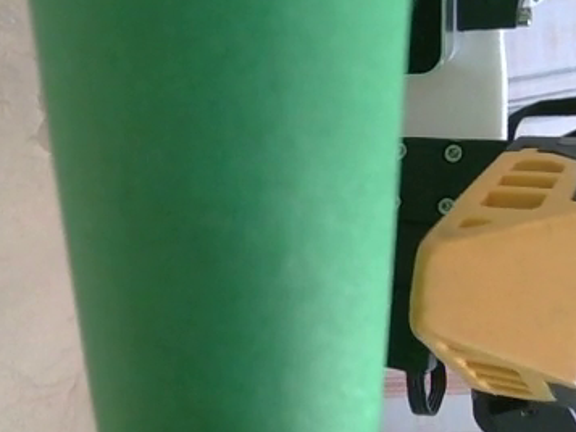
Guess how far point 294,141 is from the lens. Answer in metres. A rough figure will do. 0.04 m
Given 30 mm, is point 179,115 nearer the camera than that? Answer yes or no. No
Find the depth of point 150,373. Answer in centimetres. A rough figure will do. 4 cm
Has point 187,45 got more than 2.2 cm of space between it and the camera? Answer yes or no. Yes
